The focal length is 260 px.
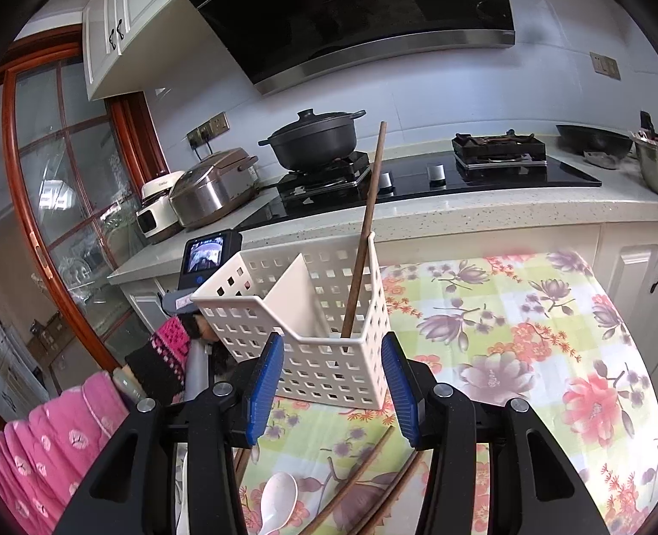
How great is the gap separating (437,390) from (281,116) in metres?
1.061

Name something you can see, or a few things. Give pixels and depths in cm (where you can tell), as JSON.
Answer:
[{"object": "single chopstick", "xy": [366, 232], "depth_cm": 20.8}, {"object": "stone counter", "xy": [458, 211], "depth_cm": 33.9}, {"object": "black pot", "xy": [317, 138], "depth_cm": 56.9}, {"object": "pink quilted sleeve", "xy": [52, 446]}, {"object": "white spoon", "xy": [278, 502]}, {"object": "white perforated basket", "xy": [330, 335]}]

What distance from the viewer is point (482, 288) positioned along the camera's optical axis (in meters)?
0.322

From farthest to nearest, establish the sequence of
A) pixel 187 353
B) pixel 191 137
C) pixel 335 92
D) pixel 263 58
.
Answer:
pixel 191 137
pixel 335 92
pixel 263 58
pixel 187 353

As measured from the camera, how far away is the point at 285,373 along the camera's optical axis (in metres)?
0.228

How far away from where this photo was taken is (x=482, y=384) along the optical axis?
20.7cm

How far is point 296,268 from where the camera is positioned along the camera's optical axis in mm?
234

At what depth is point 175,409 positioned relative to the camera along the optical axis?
73mm

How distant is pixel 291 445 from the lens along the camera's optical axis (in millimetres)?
212

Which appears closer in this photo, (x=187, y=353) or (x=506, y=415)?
(x=506, y=415)

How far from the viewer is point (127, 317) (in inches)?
40.55

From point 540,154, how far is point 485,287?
387mm

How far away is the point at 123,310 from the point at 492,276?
152.9cm

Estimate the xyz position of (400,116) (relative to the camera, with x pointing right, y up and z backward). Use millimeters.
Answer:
(247, 526, -787)

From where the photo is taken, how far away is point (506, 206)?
30.8 centimetres

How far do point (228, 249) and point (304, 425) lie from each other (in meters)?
0.229

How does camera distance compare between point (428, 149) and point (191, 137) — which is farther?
point (191, 137)

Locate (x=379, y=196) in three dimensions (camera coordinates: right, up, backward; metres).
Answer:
(0.093, 0.132, -0.473)
